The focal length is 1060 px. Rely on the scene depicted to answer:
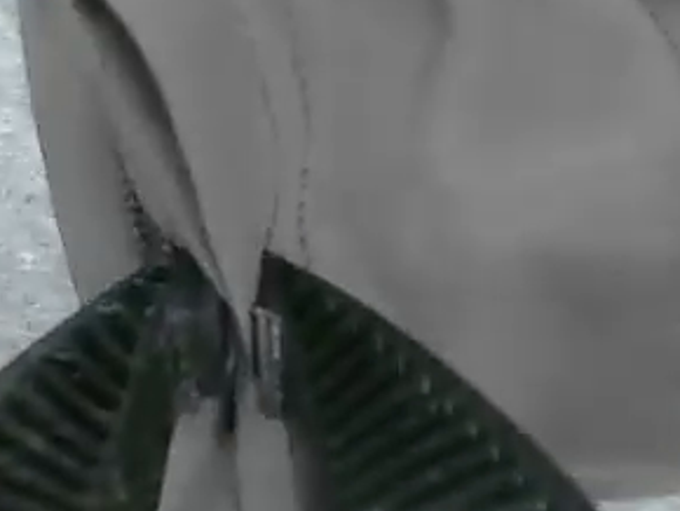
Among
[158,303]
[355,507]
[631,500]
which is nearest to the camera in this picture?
[355,507]

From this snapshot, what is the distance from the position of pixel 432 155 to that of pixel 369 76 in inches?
0.56

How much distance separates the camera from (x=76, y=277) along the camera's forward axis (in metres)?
0.160

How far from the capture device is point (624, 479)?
0.175 metres

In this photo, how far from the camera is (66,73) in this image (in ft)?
0.463

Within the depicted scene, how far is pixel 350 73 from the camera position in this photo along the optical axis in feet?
0.461

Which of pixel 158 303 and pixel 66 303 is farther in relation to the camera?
pixel 66 303

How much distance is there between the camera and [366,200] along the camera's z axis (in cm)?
14.8

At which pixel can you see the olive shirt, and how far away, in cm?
(531, 38), 13.8 cm

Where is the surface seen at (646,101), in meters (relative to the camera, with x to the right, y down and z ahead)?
(0.040, -0.020, 0.142)

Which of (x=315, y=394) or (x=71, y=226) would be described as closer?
(x=315, y=394)

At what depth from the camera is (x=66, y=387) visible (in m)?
0.105

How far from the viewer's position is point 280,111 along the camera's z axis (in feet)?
0.458

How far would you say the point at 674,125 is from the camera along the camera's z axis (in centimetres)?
14.4

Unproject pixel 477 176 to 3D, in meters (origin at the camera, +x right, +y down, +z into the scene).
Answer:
(0.019, -0.011, 0.146)

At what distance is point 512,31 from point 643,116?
0.070 feet

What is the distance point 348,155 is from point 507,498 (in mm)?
64
